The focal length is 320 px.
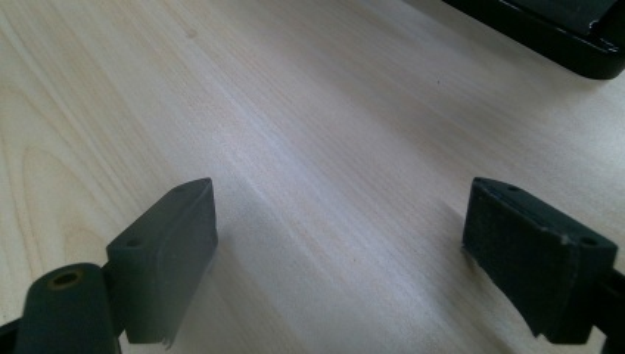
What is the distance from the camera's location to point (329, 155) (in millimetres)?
119

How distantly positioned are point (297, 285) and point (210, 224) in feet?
0.106

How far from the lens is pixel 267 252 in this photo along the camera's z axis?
0.102 meters

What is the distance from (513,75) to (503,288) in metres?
0.101

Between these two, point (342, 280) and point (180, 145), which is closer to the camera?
point (342, 280)

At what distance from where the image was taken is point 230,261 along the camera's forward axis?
10.1 centimetres

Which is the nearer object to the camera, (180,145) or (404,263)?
(404,263)

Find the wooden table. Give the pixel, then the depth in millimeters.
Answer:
(295, 111), 129 millimeters

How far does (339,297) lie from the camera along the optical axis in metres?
0.095

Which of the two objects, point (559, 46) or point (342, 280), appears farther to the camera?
point (559, 46)

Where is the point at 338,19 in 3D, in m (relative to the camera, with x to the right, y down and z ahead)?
(0.013, -0.077, 0.156)

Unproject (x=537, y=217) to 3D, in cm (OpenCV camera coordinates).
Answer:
(4.8, 0.9, 6.7)

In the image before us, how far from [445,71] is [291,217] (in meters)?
0.093

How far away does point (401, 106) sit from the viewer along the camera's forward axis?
129 millimetres

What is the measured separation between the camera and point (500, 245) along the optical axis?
76 mm

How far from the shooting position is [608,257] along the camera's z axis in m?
0.057

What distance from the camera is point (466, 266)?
0.324 ft

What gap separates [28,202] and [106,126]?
0.038 meters
